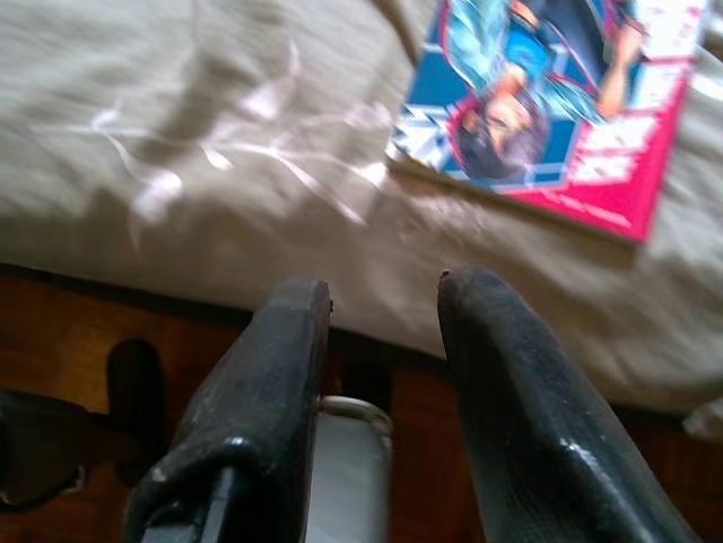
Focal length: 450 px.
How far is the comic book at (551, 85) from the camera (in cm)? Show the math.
Real size ≈ 15.0 cm
Edge pixels: (422, 47), (677, 123)
Size in pixels = √((677 − 422)² + (123 − 47)²) = 266 px
Distance = focal length × real size ÷ size in pixels = 450 × 15.0 ÷ 266 = 25.4 cm
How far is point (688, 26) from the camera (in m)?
0.258
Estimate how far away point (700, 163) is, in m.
0.254
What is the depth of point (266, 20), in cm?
25.0
